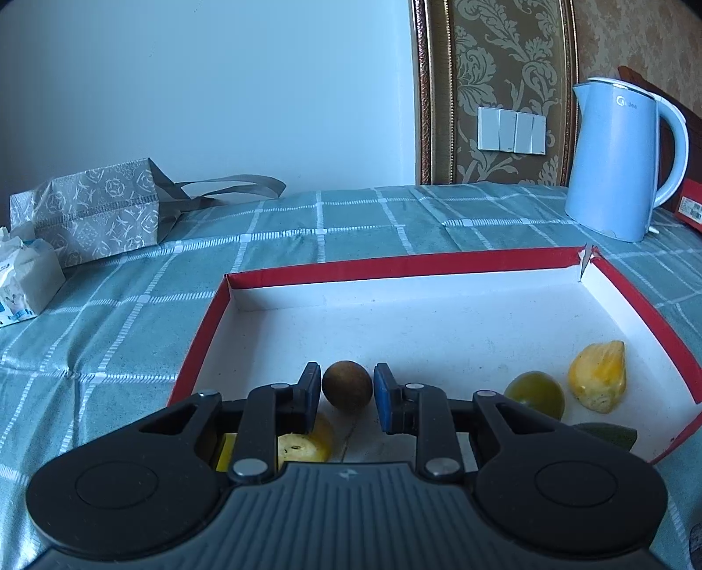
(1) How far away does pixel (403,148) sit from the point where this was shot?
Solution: roughly 57.8cm
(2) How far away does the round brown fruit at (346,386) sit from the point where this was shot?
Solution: roughly 13.8cm
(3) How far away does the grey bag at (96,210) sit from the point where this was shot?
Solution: roughly 34.3cm
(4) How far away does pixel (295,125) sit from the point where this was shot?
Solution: roughly 55.4cm
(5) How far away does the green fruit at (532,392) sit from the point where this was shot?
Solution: roughly 13.3cm
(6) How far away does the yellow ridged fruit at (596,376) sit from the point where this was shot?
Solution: roughly 14.2cm
